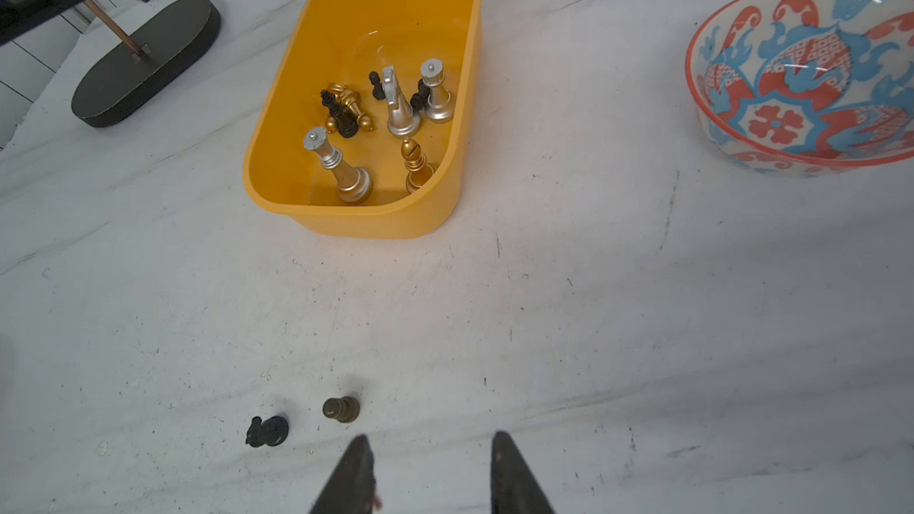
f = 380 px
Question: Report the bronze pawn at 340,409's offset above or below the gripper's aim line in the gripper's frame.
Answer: down by 10.5 centimeters

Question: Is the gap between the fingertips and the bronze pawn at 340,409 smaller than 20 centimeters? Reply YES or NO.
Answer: YES

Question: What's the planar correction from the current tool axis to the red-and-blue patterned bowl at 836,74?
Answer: right by 24.8 centimeters, then up by 6.7 centimeters

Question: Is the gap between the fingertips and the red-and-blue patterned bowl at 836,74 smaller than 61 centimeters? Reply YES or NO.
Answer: YES

